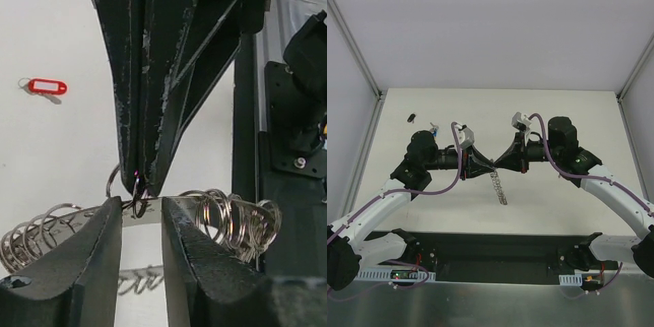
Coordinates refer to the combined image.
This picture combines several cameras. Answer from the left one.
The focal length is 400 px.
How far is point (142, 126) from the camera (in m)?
0.136
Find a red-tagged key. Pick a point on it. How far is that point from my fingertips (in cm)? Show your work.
Where the fingertips would meet: at (140, 206), depth ≈ 14.9 cm
Red-tagged key: at (49, 87), depth ≈ 51.0 cm
Ahead = object depth - fingertip depth = 51.0 - 14.9 = 36.1 cm
Right of the fingertips ≈ -12.0 cm
Down from the fingertips ≈ -11.0 cm
Straight-line distance = sqrt(ahead^2 + right^2 + down^2) = sqrt(36.1^2 + (-12.0)^2 + (-11.0)^2) = 39.6 cm
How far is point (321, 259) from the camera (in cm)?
43.8
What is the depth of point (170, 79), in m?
0.130
